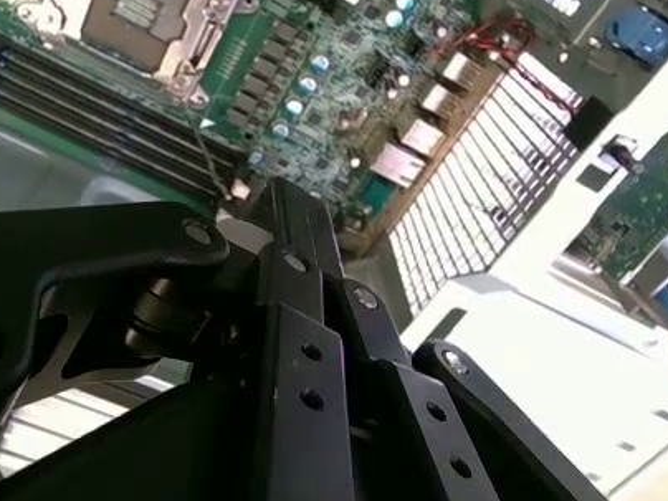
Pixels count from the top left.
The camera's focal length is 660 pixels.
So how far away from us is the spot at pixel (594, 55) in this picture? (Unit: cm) 23.2 centimetres
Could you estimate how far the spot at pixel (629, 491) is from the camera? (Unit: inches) 22.7 inches
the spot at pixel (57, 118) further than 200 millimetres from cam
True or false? true
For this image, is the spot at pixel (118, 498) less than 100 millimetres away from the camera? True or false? true
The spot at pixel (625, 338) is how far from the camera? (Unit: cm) 31.9 centimetres
